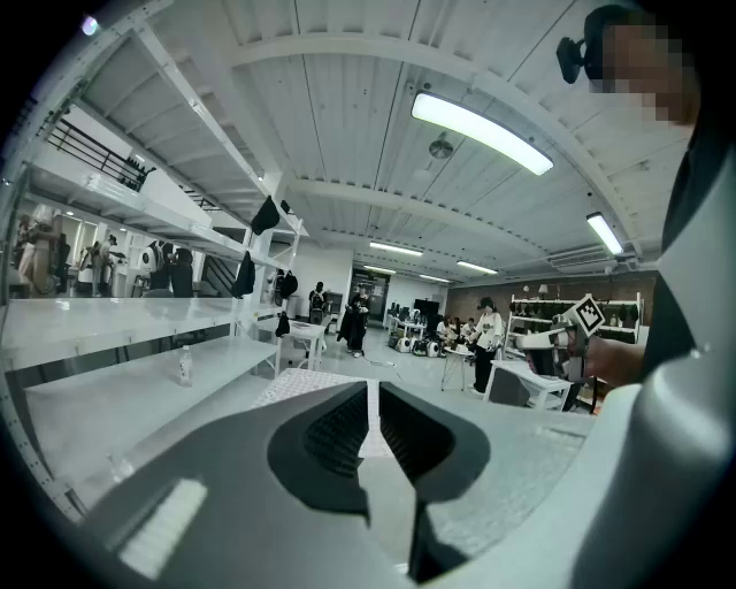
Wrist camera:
* **point (299,313)/point (255,367) closer to camera:** Point (255,367)
* **point (489,261) depth estimate:** 4.2 meters
* **point (270,324) z-depth:** 2.0 meters
* **Distance (point (270,324), point (304,260)):** 3.4 meters
